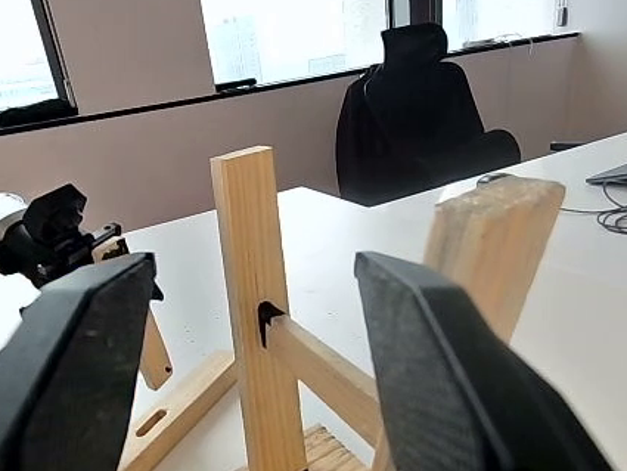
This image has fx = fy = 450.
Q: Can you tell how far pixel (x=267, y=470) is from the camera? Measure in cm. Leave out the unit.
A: 28.3
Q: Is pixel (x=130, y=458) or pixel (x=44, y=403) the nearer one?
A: pixel (x=44, y=403)
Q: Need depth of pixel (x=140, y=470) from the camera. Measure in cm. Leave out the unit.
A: 31.5
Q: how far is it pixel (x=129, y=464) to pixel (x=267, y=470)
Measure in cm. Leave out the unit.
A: 10.7
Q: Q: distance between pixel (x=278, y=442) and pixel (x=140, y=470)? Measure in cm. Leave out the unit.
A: 11.5
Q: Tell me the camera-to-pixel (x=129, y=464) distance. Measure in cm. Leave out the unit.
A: 30.8
